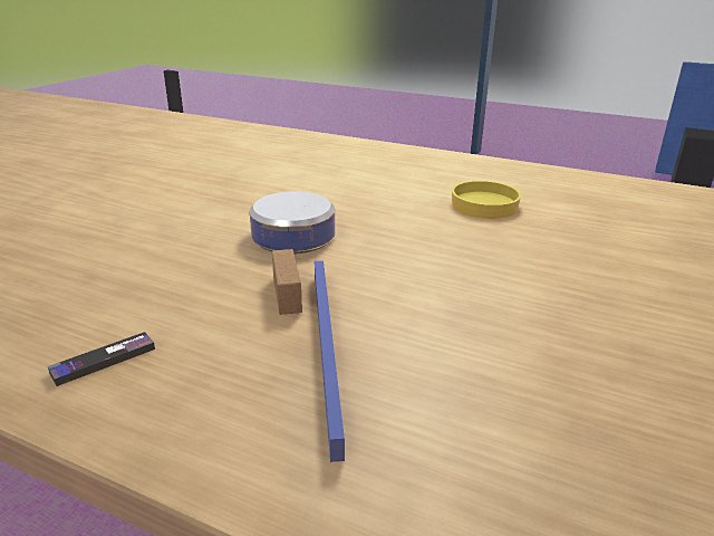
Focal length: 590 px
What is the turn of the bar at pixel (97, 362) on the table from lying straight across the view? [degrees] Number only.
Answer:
39
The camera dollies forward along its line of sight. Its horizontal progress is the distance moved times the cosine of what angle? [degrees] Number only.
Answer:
28
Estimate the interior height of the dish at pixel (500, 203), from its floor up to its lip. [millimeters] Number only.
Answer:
13
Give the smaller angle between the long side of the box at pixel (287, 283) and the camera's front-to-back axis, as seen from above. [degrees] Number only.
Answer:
12
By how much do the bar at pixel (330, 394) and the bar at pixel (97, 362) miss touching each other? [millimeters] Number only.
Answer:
121
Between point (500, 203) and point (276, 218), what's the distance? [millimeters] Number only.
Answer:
272
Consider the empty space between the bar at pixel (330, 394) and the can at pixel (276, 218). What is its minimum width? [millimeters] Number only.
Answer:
48
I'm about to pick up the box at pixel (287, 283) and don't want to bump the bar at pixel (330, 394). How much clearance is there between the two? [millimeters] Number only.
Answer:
12
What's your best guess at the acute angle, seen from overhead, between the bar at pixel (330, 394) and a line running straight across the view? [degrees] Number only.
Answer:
84
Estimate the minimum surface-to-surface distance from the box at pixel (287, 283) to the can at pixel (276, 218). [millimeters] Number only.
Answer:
42
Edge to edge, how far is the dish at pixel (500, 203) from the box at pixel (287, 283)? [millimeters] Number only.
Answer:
230
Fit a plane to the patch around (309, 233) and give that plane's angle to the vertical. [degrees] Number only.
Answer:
0
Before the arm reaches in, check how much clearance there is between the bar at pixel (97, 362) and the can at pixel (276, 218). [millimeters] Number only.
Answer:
162
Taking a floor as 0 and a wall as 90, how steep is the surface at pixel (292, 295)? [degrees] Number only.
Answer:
90
